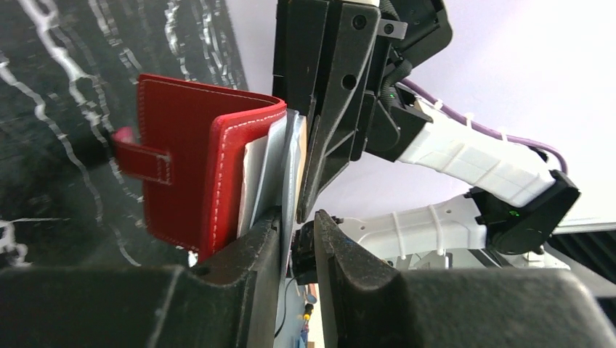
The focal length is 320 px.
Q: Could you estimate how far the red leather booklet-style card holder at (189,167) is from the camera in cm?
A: ~17.1 cm
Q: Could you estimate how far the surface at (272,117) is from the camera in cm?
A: ~12.8 cm
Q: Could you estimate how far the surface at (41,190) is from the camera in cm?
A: ~16.1 cm
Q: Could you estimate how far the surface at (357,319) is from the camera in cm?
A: ~5.2 cm
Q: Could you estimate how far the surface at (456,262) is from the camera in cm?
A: ~83.5 cm
